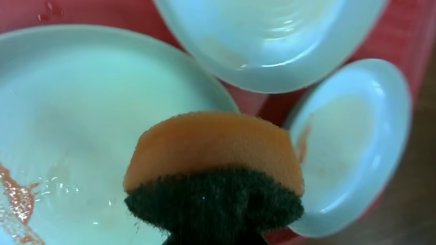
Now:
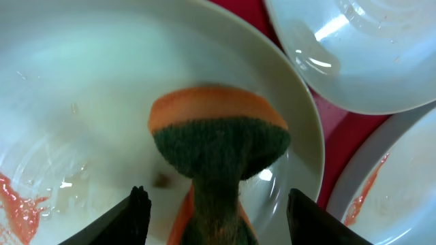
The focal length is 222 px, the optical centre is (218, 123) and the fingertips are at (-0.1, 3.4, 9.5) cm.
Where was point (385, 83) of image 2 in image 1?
[285, 70]
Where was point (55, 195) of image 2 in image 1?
[44, 181]
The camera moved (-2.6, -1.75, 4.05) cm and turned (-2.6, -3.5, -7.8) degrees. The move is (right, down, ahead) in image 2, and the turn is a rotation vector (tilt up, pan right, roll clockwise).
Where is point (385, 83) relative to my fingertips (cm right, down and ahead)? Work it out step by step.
Match in image 1: (285, 70)
Lens distortion: small
Without the rotation = (285, 70) rotated by (2.6, 3.5, 7.8) degrees = (308, 69)
Disparity in x = 308 - 385 = -77 px
Pixels from centre = 308 - 218 = 90 px
Depth = (focal length × move right - pixels from centre × move ahead) / disparity = (222 × (-2.6) - 90 × 4.05) / (-77) = (-577.2 - 364.5) / (-77) = -941.7 / (-77) = 12.2 cm
Right of the camera = (x - centre x) × depth / focal length = (385 - 218) × 12.2 / 222 = 9.2 cm
Down from the camera = (y - centre y) × depth / focal length = (83 - 123) × 12.2 / 222 = -2.2 cm
From the fingertips = (right, down, depth) - fingertips = (9.2, -2.2, 12.2) - (-0.1, 3.4, 9.5) = (9.3, -5.6, 2.7) cm
Would closing now pinch that exact spot? no
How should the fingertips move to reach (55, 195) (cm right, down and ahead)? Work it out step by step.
Match in image 1: (44, 181)
Lens distortion: small
Without the rotation = (44, 181) rotated by (2.6, 3.5, 7.8) degrees = (61, 146)
Disparity in y = 146 - 195 = -49 px
Pixels from centre = 146 - 123 = 23 px
Depth = (focal length × move down - pixels from centre × move ahead) / disparity = (222 × (-1.75) - 23 × 4.05) / (-49) = (-388.5 - 93.15) / (-49) = -481.65 / (-49) = 9.8 cm
Right of the camera = (x - centre x) × depth / focal length = (55 - 218) × 9.8 / 222 = -7.2 cm
Down from the camera = (y - centre y) × depth / focal length = (195 - 123) × 9.8 / 222 = 3.2 cm
From the fingertips = (right, down, depth) - fingertips = (-7.2, 3.2, 9.8) - (-0.1, 3.4, 9.5) = (-7.1, -0.2, 0.3) cm
Would closing now pinch that exact spot? no
